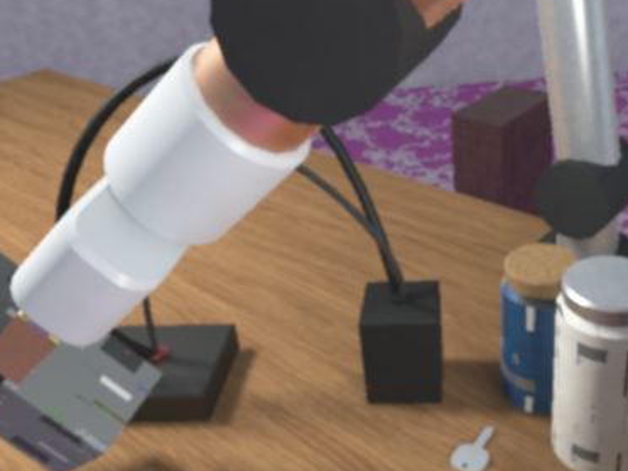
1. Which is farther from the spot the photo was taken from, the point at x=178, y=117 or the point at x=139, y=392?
The point at x=139, y=392.
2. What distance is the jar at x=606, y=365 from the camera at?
456 mm.
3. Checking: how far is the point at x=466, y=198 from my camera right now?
896 mm.
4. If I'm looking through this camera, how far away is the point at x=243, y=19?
296 mm.
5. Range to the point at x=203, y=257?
852 mm.
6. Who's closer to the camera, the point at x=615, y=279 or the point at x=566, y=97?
The point at x=615, y=279.
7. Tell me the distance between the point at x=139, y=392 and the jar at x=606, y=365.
299 mm.
